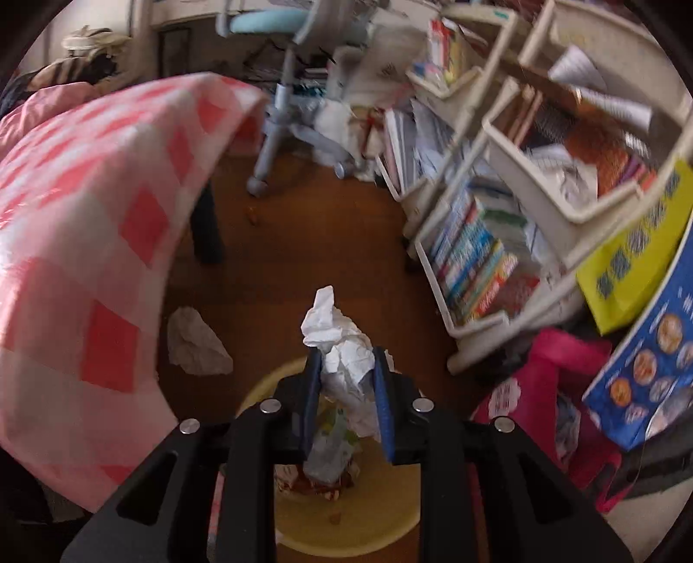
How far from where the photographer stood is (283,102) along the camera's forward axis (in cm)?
68.1

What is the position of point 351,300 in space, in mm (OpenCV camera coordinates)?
(10, 21, 583)

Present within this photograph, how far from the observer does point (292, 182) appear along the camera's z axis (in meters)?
0.77

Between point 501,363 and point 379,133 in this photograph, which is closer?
point 501,363

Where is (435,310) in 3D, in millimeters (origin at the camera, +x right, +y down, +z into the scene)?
(217, 46, 620)

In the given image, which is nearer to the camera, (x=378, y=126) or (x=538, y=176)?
(x=538, y=176)

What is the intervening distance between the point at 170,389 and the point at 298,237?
1.502 feet

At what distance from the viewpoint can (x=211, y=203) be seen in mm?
472

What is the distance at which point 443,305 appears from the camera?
0.47 metres

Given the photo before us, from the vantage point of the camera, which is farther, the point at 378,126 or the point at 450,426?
the point at 378,126

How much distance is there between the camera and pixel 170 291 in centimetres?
49.2

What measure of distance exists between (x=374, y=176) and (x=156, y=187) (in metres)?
0.78

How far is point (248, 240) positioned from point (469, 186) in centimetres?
51.4

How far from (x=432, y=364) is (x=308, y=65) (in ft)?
5.05

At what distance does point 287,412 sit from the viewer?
0.246 ft

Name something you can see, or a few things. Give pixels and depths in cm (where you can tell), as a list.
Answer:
- yellow bin (346, 520)
- crumpled tissue (341, 359): 10.4 cm

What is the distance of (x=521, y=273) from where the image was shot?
43.0 cm

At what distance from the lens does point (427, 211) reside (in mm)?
614
